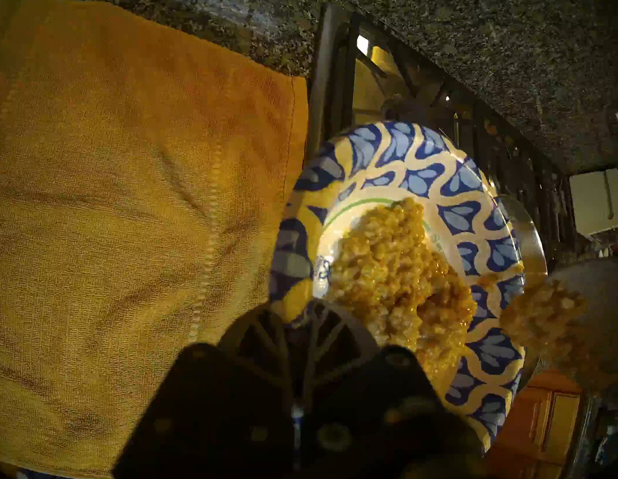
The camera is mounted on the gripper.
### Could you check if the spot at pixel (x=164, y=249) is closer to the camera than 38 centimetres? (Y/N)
Y

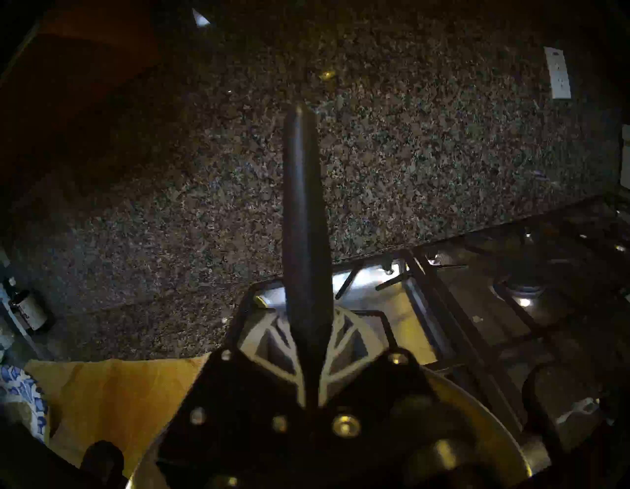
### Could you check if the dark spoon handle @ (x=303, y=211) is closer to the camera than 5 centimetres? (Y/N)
N

